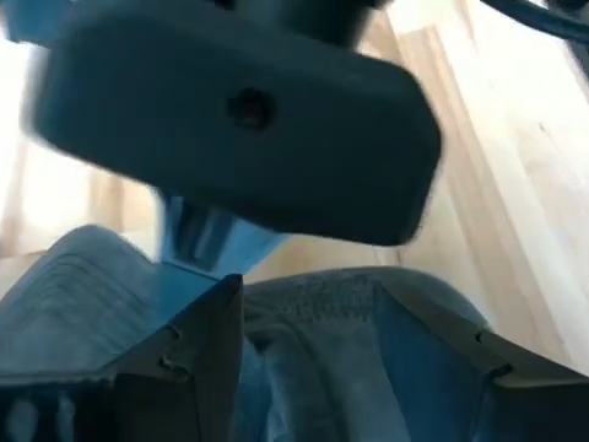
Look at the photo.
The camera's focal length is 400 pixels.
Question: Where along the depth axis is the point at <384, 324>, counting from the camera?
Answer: approx. 9.9 cm

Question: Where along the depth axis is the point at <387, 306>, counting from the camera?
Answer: approx. 9.6 cm

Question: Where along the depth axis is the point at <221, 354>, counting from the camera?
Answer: approx. 7.6 cm

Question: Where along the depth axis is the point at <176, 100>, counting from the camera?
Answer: approx. 6.6 cm

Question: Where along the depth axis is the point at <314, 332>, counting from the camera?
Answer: approx. 21.0 cm

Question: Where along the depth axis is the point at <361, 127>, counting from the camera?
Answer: approx. 7.0 cm

